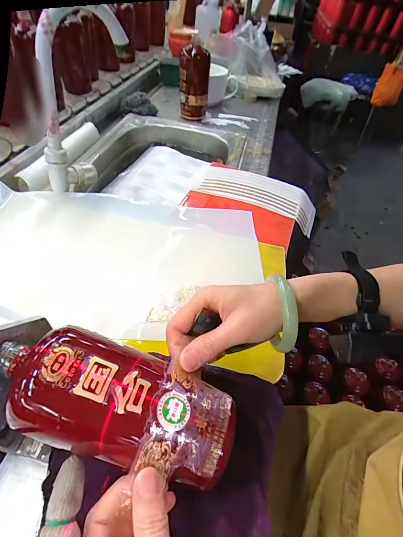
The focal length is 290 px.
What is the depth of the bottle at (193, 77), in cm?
78.6
